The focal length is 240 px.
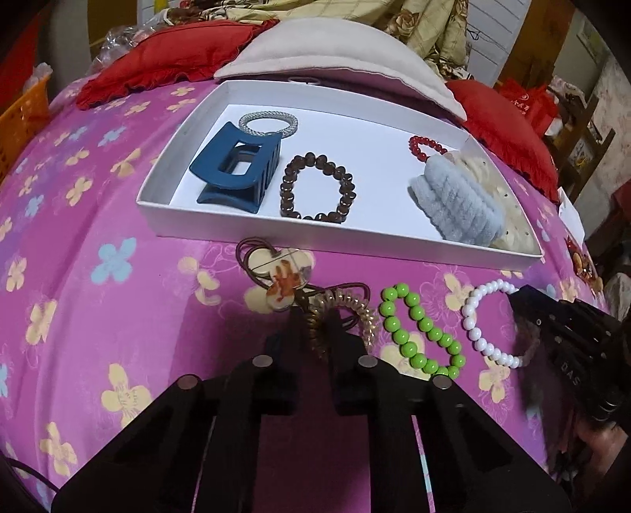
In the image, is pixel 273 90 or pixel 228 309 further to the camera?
pixel 273 90

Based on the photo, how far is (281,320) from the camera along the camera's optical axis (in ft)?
0.41

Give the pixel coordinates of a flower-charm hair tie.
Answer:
(282, 276)

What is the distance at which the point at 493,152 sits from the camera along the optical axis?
0.33 m

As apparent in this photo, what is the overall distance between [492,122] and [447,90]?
126mm

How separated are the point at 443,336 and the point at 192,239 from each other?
16.7 centimetres

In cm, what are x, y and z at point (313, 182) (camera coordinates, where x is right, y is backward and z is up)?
(0.1, -18.0, 5.8)

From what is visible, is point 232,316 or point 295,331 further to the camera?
point 232,316

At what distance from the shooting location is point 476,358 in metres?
0.13

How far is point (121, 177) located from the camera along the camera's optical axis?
0.505 feet

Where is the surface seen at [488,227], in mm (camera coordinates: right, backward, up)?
(122, -136, 22)

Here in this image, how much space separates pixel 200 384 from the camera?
6.5 centimetres

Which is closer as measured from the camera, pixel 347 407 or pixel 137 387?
pixel 347 407

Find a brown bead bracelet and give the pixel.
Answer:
[318,188]

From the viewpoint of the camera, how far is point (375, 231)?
12.9 cm

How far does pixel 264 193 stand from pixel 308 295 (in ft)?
0.26

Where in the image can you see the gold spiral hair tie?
(357, 312)

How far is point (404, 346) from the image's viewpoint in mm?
124

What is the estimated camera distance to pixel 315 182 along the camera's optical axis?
0.18m

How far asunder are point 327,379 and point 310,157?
0.524 feet
